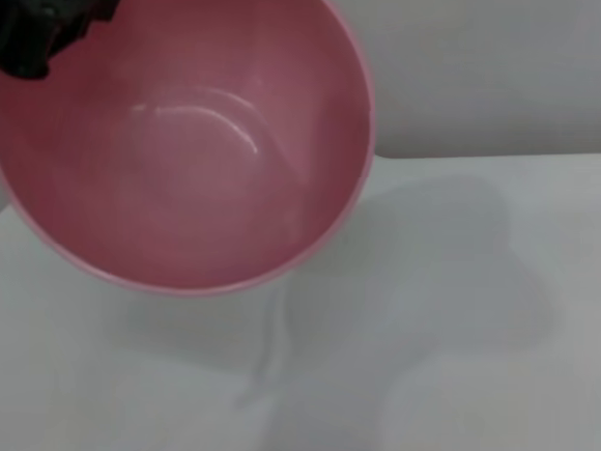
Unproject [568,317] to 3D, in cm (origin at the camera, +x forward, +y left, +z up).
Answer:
(32.4, -13.9, -4.8)

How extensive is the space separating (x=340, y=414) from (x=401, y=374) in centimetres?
3.8

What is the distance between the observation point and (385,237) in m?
0.405

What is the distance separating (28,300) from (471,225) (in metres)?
0.328

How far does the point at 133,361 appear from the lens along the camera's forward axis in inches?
15.66

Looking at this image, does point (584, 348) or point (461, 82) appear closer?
point (584, 348)

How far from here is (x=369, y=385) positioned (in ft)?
1.099

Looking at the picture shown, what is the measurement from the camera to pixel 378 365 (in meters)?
0.341

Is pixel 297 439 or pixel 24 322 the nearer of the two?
pixel 297 439

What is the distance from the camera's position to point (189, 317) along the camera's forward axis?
41.0 centimetres

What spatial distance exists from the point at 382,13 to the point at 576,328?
0.737ft

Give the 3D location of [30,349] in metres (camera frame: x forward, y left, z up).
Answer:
(0.436, 0.184, -0.085)

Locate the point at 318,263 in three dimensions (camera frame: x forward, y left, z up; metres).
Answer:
(0.409, -0.012, -0.025)

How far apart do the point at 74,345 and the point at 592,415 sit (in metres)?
0.316

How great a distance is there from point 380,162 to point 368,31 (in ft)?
0.311

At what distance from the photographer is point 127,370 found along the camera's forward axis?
1.292 feet

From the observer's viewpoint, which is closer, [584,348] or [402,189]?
[584,348]

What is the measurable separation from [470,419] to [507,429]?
0.017m

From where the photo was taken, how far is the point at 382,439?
1.027ft

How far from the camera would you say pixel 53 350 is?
1.404ft

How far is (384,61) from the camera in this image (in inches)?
17.01
